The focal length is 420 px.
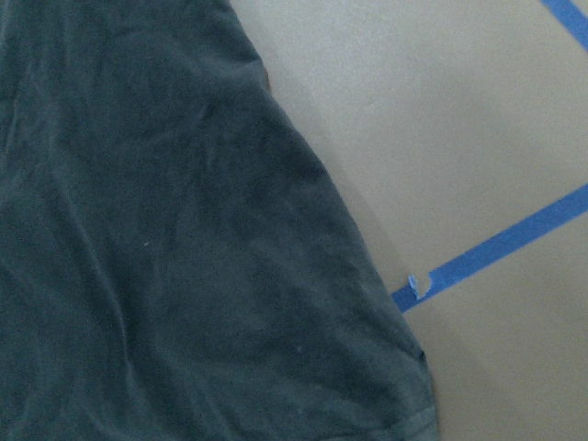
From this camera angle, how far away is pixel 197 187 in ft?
0.763

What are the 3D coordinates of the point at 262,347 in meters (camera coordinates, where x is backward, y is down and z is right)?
(-0.200, 0.061, -0.015)

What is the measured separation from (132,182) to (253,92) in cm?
8.7

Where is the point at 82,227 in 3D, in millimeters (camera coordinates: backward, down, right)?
(-247, 5, -124)

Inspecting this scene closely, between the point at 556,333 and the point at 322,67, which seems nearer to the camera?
the point at 556,333

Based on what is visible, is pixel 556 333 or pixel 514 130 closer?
pixel 556 333

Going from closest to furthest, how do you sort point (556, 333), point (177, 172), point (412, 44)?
point (556, 333), point (412, 44), point (177, 172)

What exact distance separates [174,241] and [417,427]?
14.8cm

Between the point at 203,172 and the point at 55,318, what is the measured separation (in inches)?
4.65

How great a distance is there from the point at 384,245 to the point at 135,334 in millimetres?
137

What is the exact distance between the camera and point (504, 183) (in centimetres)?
19.0

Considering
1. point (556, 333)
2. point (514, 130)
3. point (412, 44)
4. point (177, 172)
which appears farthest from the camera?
point (177, 172)

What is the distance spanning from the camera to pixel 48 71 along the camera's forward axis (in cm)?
28.2

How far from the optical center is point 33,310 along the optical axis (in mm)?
245

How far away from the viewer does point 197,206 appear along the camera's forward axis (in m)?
0.230

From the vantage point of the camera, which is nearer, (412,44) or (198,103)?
(412,44)

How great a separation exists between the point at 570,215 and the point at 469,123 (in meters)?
0.059

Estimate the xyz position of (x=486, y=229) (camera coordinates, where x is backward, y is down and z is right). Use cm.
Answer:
(-18.8, 0.4, 8.5)

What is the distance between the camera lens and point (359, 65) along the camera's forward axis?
0.731 ft

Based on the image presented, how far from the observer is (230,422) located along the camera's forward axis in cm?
19.7

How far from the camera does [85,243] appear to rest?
0.244 meters

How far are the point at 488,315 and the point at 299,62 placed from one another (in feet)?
0.523

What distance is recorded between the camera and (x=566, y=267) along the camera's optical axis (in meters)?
0.175
